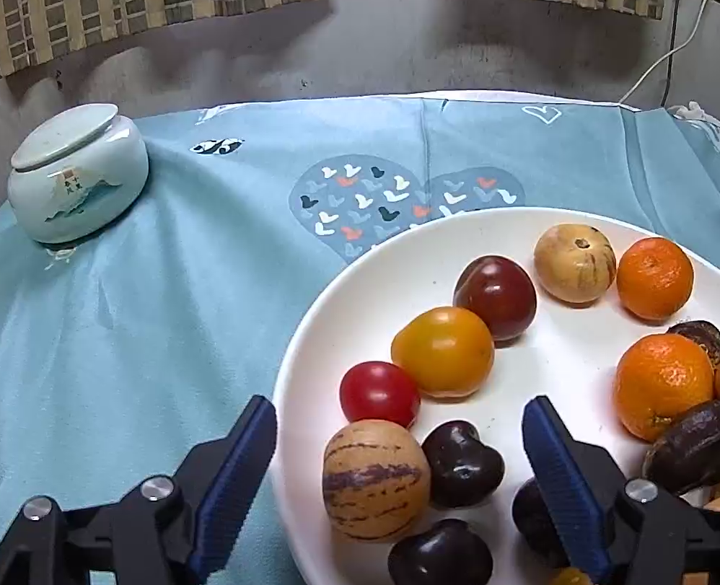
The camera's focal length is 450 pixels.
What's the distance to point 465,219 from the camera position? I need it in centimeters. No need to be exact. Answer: ~24 centimeters
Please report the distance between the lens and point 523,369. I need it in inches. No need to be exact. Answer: ~8 inches
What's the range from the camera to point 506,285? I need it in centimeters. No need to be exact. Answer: ~19 centimeters
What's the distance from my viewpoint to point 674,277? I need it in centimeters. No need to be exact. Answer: ~19 centimeters
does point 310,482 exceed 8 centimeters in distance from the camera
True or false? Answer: true
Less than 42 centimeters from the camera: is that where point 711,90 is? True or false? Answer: false
